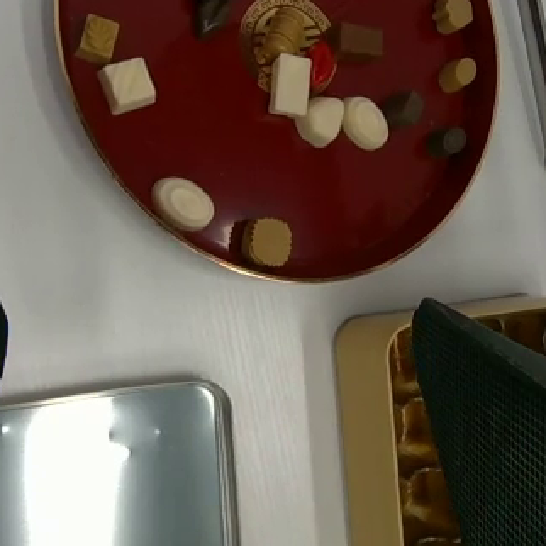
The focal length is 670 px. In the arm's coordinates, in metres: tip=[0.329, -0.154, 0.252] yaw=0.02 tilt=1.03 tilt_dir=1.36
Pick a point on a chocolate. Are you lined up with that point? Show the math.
Chocolate: at (292, 83)
Spot straight below the gripper: (62, 313)
Gap right in the image ≈ 0.132 m
Gap up in the image ≈ 0.138 m
Image right, in the arm's axes = (cos(yaw), sin(yaw)) = (cos(0.02), sin(0.02)) = (1.000, 0.020)
Image up, in the arm's axes = (-sin(yaw), cos(yaw)) = (-0.020, 1.000)
Move = gap right · image right + gap up · image up = 0.132 · (1.000, 0.020) + 0.138 · (-0.020, 1.000) = (0.129, 0.141) m
Goal = tip + move = (0.329, -0.154) + (0.129, 0.141) = (0.458, -0.013) m
Length of the move = √(0.129² + 0.141²) = 0.191 m
Lined up (within 0.02 m)? 0.191 ≥ 0.02, so no
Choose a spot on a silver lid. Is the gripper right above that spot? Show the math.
Silver lid: at (104, 506)
Spot straight below the gripper: (62, 313)
Gap right in the image ≈ 0.025 m
Gap up in the image ≈ -0.107 m
Image right, in the arm's axes = (cos(yaw), sin(yaw)) = (cos(0.02), sin(0.02)) = (1.000, 0.020)
Image up, in the arm's axes = (-sin(yaw), cos(yaw)) = (-0.020, 1.000)
Move = gap right · image right + gap up · image up = 0.025 · (1.000, 0.020) + (-0.107) · (-0.020, 1.000) = (0.027, -0.106) m
Goal = tip + move = (0.329, -0.154) + (0.027, -0.106) = (0.356, -0.260) m
Length of the move = √(0.027² + (-0.106)²) = 0.109 m
Lined up (within 0.02 m)? 0.109 ≥ 0.02, so no
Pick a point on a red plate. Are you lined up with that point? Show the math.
Red plate: at (392, 192)
Spot straight below the gripper: (62, 313)
Gap right in the image ≈ 0.215 m
Gap up in the image ≈ 0.080 m
Image right, in the arm's axes = (cos(yaw), sin(yaw)) = (cos(0.02), sin(0.02)) = (1.000, 0.020)
Image up, in the arm's axes = (-sin(yaw), cos(yaw)) = (-0.020, 1.000)
Move = gap right · image right + gap up · image up = 0.215 · (1.000, 0.020) + 0.080 · (-0.020, 1.000) = (0.213, 0.084) m
Goal = tip + move = (0.329, -0.154) + (0.213, 0.084) = (0.542, -0.070) m
Length of the move = √(0.213² + 0.084²) = 0.229 m
Lined up (within 0.02 m)? 0.229 ≥ 0.02, so no
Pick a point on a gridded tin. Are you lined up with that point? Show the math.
Gridded tin: at (367, 455)
Spot straight below the gripper: (62, 313)
Gap right in the image ≈ 0.178 m
Gap up in the image ≈ -0.086 m
Image right, in the arm's axes = (cos(yaw), sin(yaw)) = (cos(0.02), sin(0.02)) = (1.000, 0.020)
Image up, in the arm's axes = (-sin(yaw), cos(yaw)) = (-0.020, 1.000)
Move = gap right · image right + gap up · image up = 0.178 · (1.000, 0.020) + (-0.086) · (-0.020, 1.000) = (0.180, -0.082) m
Goal = tip + move = (0.329, -0.154) + (0.180, -0.082) = (0.509, -0.236) m
Length of the move = √(0.180² + (-0.082)²) = 0.198 m
Lined up (within 0.02 m)? 0.198 ≥ 0.02, so no
